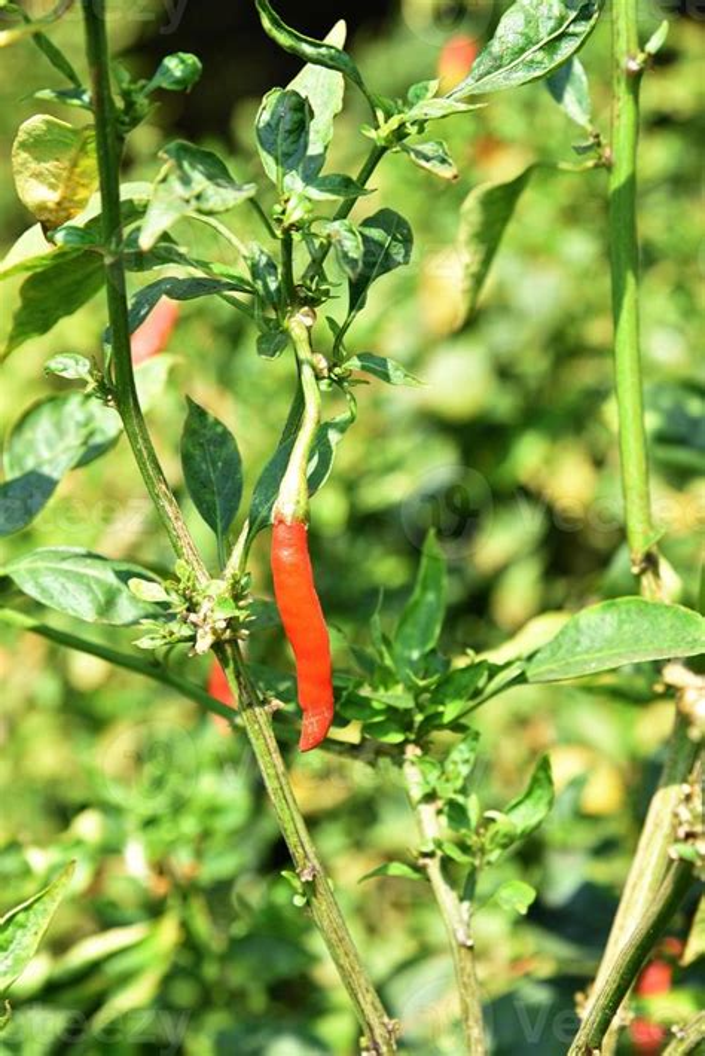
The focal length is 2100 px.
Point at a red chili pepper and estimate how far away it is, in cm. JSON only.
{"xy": [302, 629], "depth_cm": 40.0}
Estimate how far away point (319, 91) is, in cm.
41.4
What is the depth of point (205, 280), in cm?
40.2
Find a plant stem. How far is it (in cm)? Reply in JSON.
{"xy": [194, 558], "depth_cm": 40.2}
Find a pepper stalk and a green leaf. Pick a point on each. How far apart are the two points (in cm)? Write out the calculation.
Pepper stalk: at (307, 429), depth: about 38.6 cm
Green leaf: at (320, 104), depth: about 41.2 cm
Offset across the image: about 6.5 cm
Depth offset = 41.2 - 38.6 = 2.6 cm
Total distance = sqrt(offset across the image^2 + depth offset^2) = sqrt(6.5^2 + 2.6^2) = 7.0 cm
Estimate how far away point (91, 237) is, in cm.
38.4
